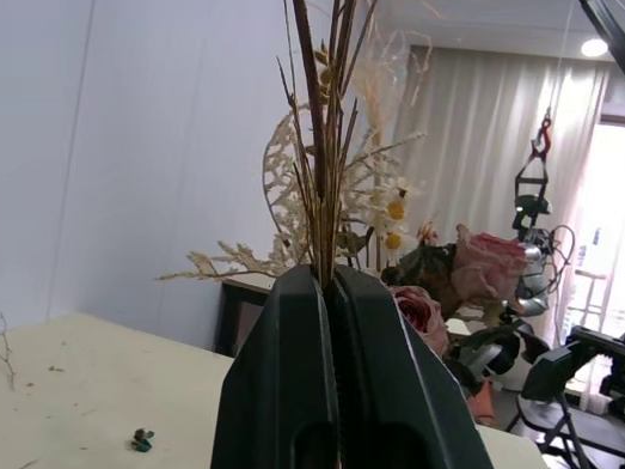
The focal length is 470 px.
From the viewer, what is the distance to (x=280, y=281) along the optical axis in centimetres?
8.2

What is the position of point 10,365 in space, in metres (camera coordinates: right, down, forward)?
(-0.375, 0.162, 0.556)

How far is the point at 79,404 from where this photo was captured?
1.637ft

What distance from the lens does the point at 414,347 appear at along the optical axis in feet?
0.226

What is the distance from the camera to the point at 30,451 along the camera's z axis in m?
0.400

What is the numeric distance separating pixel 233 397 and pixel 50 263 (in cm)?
77.7

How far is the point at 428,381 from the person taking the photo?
0.065 metres

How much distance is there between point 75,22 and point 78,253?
362 millimetres

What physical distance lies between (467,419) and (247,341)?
0.108ft

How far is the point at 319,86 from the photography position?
10.6 cm

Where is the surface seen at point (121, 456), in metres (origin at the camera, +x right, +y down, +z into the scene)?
(-0.179, 0.208, 0.424)

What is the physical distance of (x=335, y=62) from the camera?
10.3cm

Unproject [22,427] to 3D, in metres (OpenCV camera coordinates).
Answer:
(-0.282, 0.188, 0.433)

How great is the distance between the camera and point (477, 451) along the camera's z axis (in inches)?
2.41

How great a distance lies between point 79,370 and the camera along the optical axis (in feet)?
1.934
